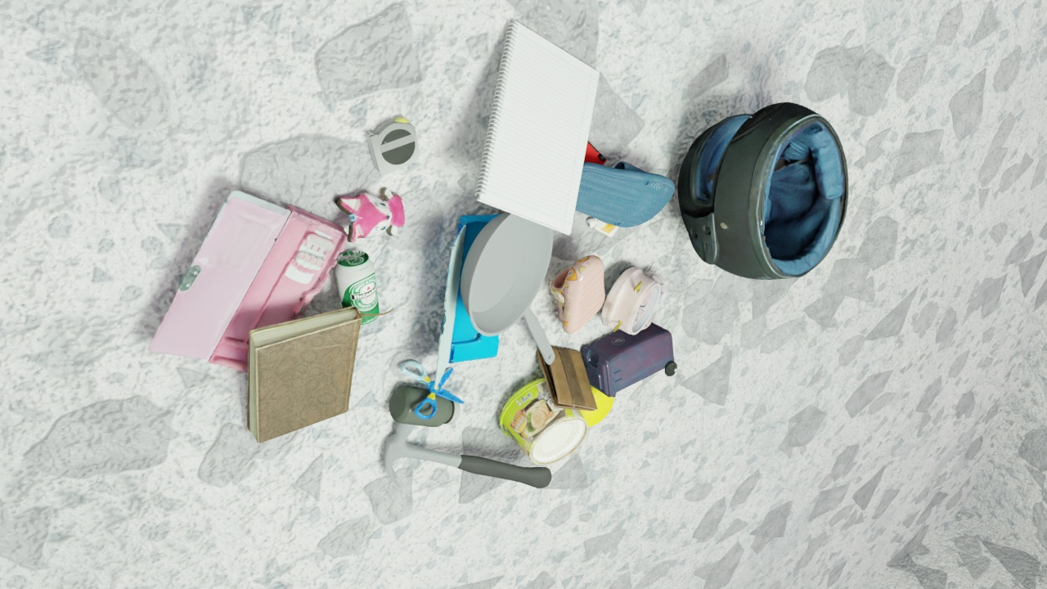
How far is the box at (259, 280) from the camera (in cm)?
95.4
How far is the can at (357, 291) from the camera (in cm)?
103.2
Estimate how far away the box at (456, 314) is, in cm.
112.9
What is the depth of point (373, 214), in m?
0.97
